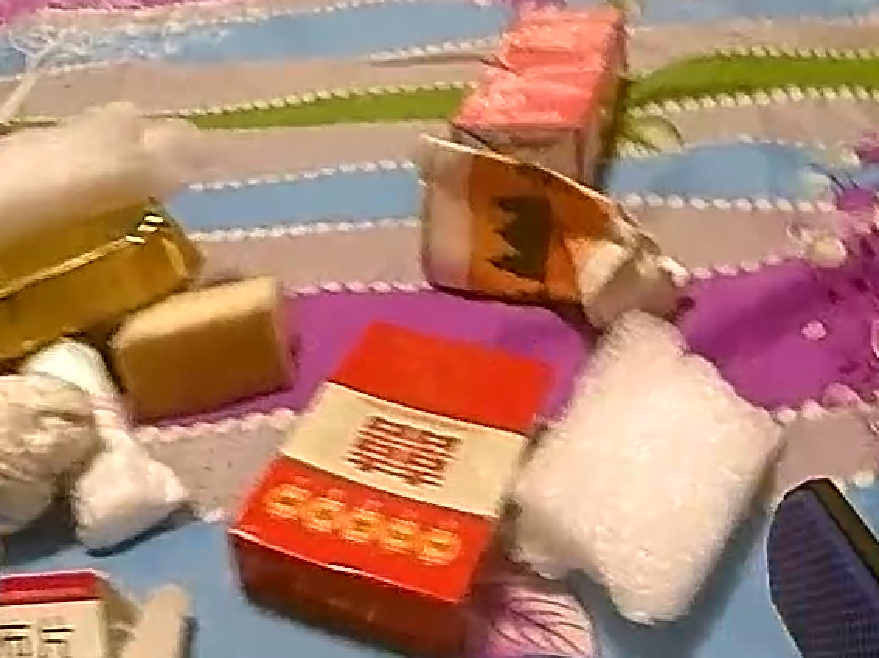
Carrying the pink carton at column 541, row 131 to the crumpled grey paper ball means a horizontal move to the left in the frame.
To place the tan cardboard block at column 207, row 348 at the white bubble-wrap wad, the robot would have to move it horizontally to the right in the image.
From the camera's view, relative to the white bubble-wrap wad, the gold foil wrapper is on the left.
